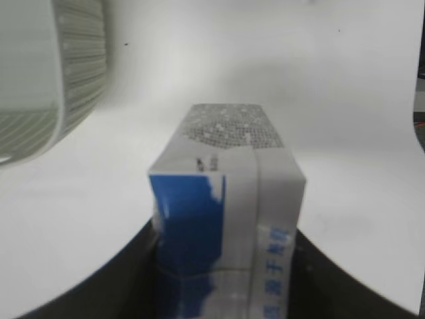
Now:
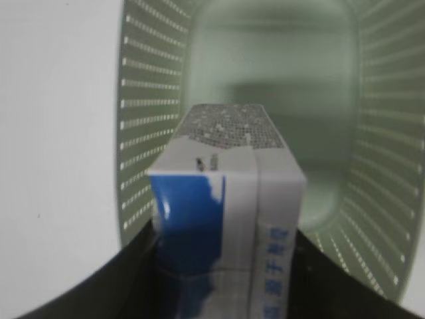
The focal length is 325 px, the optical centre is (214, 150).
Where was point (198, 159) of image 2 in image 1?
moved
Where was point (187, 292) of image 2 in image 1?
moved
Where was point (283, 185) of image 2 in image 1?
moved
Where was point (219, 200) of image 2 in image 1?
moved
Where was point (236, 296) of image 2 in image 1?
moved
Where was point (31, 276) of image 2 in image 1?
out of view
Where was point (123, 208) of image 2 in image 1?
out of view
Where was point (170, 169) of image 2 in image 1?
moved
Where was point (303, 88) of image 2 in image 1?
out of view
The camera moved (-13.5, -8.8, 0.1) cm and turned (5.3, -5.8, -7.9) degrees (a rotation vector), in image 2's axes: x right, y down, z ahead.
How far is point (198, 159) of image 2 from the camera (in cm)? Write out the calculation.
Match in image 1: it moved, so can't triangulate
Depth: about 8.5 cm
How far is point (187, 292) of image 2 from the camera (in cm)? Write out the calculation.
Match in image 1: it moved, so can't triangulate
Depth: about 8.5 cm
